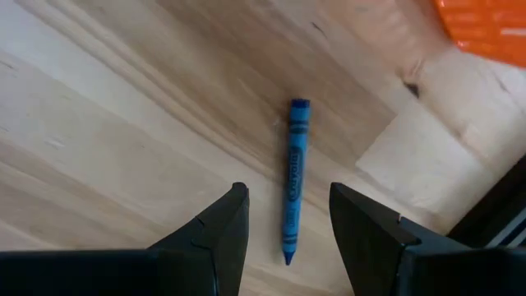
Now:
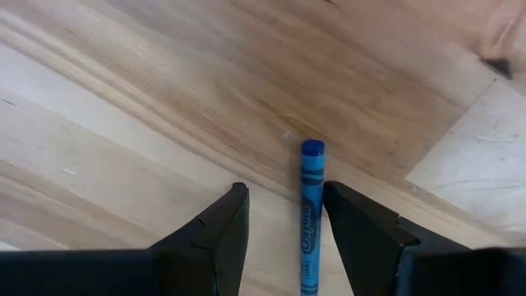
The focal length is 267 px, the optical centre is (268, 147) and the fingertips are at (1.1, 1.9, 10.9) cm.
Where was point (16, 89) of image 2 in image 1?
[20, 51]
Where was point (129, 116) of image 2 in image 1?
[142, 94]
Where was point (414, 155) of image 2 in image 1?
[363, 146]
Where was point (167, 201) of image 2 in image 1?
[160, 180]
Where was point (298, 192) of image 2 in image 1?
[283, 173]
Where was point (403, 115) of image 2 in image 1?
[358, 116]
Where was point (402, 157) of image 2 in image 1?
[355, 147]
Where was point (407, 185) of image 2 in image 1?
[356, 169]
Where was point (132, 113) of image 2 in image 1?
[145, 92]
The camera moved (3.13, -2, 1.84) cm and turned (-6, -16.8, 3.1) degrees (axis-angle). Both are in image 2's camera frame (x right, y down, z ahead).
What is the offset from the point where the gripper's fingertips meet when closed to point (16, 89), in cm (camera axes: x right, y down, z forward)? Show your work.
Match in image 1: (20, 51)
Lens distortion: small
With the camera's turn undone = (20, 51) rotated by (6, 16.8, -3.1) degrees = (127, 50)
Parallax in x = 127 - 16 = 111 px
Pixels from centre = 127 - 268 = -141 px
Depth = (focal length * move right - pixels from centre * move ahead) / parallax = (267 * 3.13 - (-141) * 1.84) / 111 = (835.71 - (-259.44)) / 111 = 1095.15 / 111 = 9.9 cm
Right of the camera = (x - centre x) * depth / focal length = (16 - 268) * 9.9 / 267 = -9.3 cm
Down from the camera = (y - centre y) * depth / focal length = (89 - 147) * 9.9 / 267 = -2.2 cm
From the fingertips = (right, down, depth) - fingertips = (-9.3, -2.2, 9.9) - (1.1, 1.9, 10.9) = (-10.4, -4.1, -1.0) cm
Would closing now pinch that exact spot? no
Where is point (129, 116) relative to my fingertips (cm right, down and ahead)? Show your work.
Match in image 1: (142, 94)
Lens distortion: small
With the camera's turn undone = (142, 94) rotated by (6, 16.8, -3.1) degrees = (223, 75)
Parallax in x = 223 - 129 = 94 px
Pixels from centre = 223 - 268 = -45 px
Depth = (focal length * move right - pixels from centre * move ahead) / parallax = (267 * 3.13 - (-45) * 1.84) / 94 = (835.71 - (-82.8)) / 94 = 918.51 / 94 = 9.8 cm
Right of the camera = (x - centre x) * depth / focal length = (129 - 268) * 9.8 / 267 = -5.1 cm
Down from the camera = (y - centre y) * depth / focal length = (116 - 147) * 9.8 / 267 = -1.1 cm
From the fingertips = (right, down, depth) - fingertips = (-5.1, -1.1, 9.8) - (1.1, 1.9, 10.9) = (-6.2, -3.0, -1.1) cm
Would closing now pinch that exact spot? no
